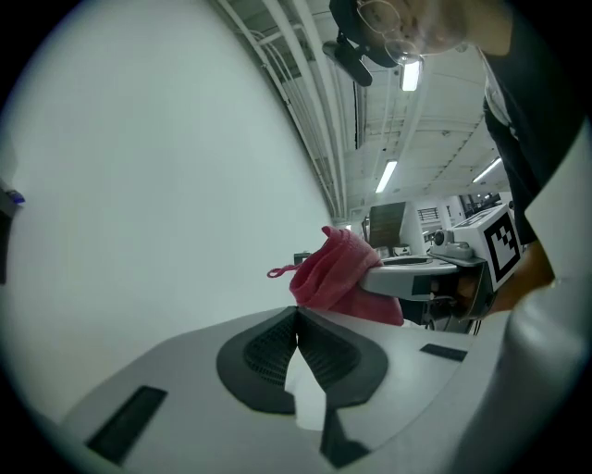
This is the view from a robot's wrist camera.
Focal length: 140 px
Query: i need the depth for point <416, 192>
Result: 322.0 centimetres.
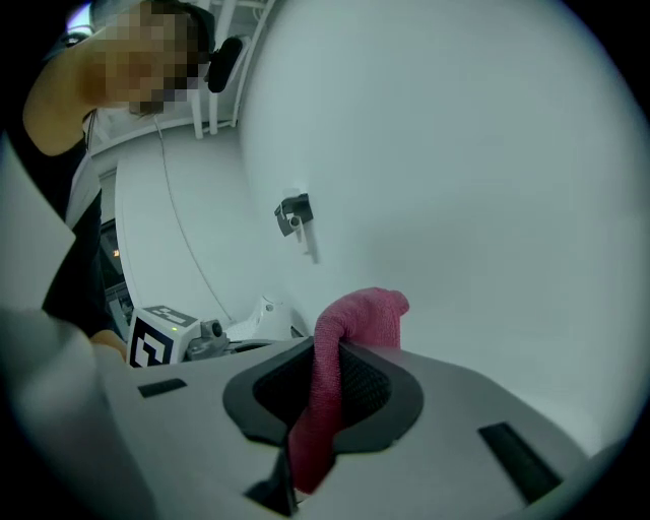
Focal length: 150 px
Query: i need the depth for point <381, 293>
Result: 12.2 centimetres.
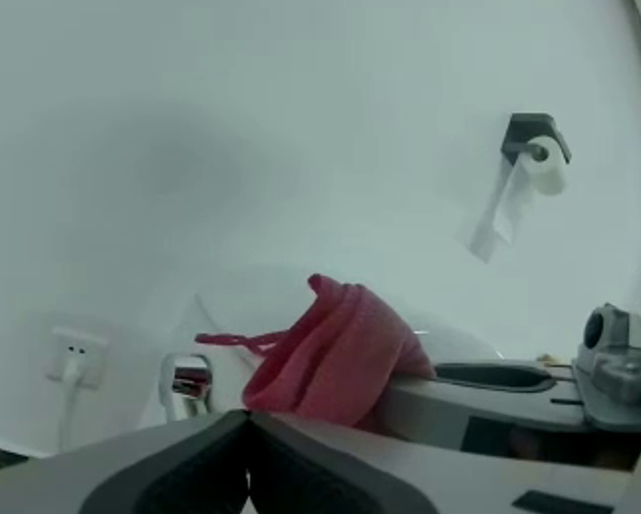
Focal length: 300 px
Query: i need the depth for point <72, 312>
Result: 32.4 centimetres.
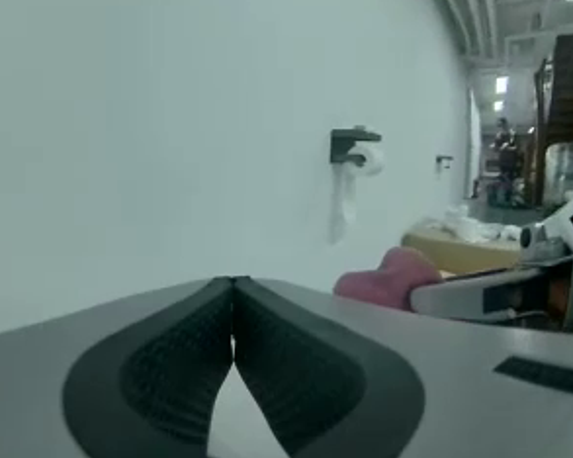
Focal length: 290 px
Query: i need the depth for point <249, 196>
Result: 61.2 centimetres.
